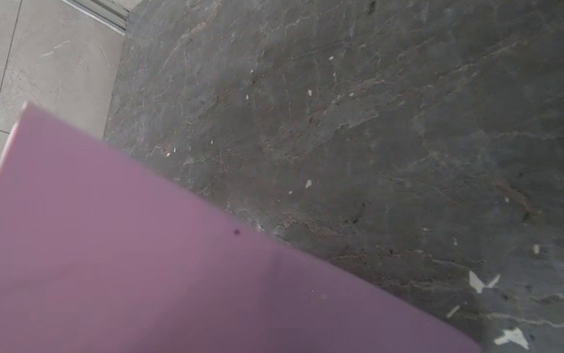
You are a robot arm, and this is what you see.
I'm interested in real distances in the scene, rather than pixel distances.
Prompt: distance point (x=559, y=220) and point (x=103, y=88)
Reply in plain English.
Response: Close to 71.2 centimetres.

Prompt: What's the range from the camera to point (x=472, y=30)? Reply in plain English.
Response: It's roughly 21.7 centimetres from the lens.

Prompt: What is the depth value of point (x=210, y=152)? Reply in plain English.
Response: Maybe 34.4 centimetres.

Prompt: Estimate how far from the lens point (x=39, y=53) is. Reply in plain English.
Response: It's about 55.6 centimetres away.

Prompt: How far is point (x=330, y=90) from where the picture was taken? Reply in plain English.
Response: Roughly 26.7 centimetres from the viewpoint.

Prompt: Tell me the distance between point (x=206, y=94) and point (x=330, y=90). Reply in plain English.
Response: It's about 16.3 centimetres.

